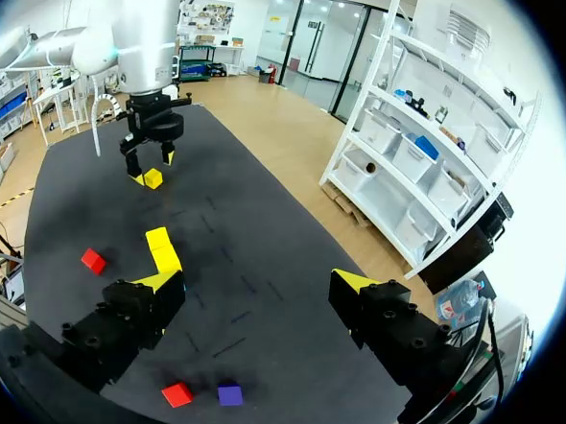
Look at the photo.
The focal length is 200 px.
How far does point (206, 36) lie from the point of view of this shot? 2.060 meters
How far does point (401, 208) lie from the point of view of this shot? 1.622 meters
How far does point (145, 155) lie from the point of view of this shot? 0.439 meters
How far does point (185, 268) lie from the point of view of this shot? 0.305 meters
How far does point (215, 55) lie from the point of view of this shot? 2.651 meters
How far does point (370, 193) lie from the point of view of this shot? 1.624 meters
